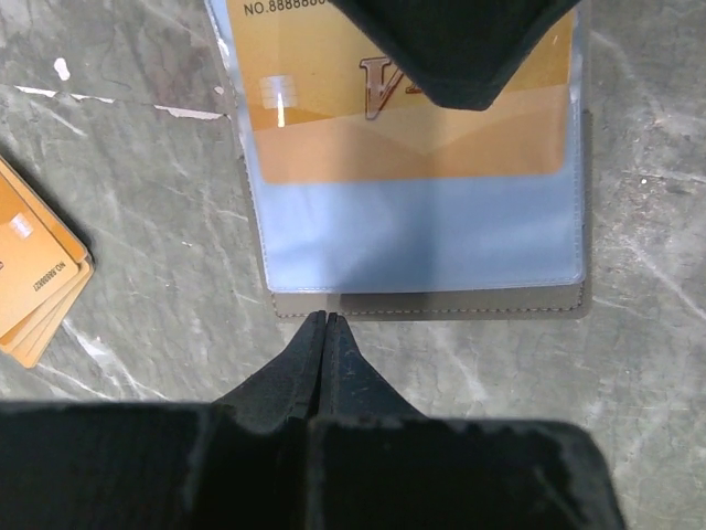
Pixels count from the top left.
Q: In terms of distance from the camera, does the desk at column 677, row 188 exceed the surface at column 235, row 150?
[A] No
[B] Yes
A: A
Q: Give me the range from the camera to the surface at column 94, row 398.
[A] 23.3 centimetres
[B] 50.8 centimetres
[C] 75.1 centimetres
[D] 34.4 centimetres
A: A
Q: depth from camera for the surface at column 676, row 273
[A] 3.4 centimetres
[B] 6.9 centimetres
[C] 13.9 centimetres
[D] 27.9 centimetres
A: C
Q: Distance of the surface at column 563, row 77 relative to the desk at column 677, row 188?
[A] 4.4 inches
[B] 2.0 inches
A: B
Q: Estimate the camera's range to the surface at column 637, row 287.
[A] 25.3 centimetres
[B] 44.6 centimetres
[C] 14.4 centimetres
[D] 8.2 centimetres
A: C
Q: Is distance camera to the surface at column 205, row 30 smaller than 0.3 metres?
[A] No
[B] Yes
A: B
